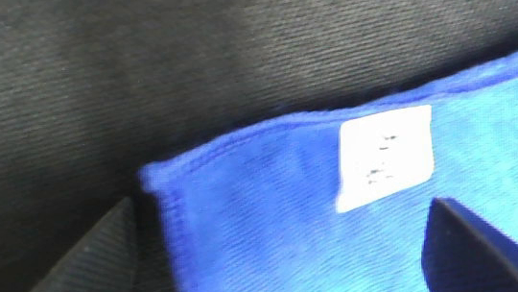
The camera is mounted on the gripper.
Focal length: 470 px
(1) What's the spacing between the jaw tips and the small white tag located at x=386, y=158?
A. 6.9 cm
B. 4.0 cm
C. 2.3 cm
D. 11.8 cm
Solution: B
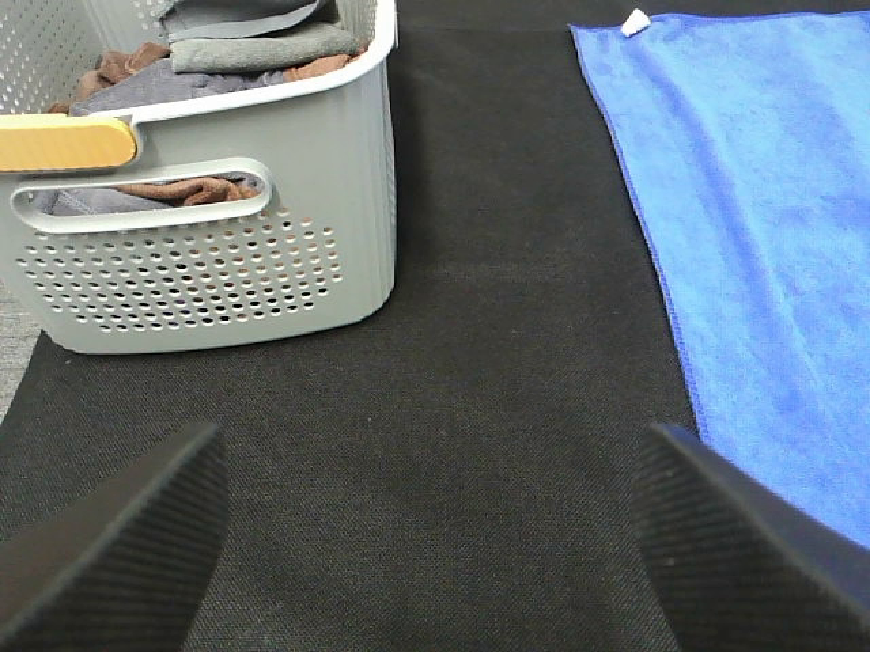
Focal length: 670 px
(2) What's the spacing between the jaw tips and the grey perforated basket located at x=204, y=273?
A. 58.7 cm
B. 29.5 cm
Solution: B
